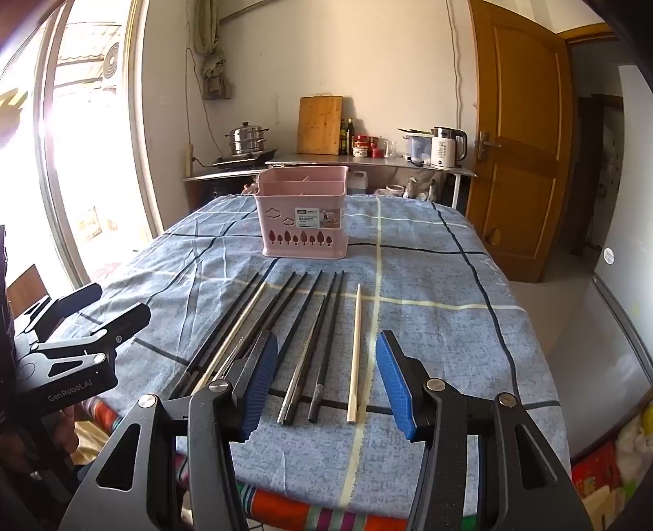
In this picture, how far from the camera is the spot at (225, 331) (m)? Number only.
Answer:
0.282
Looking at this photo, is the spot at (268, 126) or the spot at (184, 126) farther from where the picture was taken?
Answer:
spot at (268, 126)
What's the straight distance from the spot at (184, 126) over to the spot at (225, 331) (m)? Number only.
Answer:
1.703
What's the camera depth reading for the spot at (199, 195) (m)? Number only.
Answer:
1.612
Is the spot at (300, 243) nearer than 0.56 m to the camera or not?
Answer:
yes
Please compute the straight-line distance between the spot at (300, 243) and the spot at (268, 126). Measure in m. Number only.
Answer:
1.656
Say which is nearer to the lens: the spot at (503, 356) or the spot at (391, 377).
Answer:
spot at (391, 377)
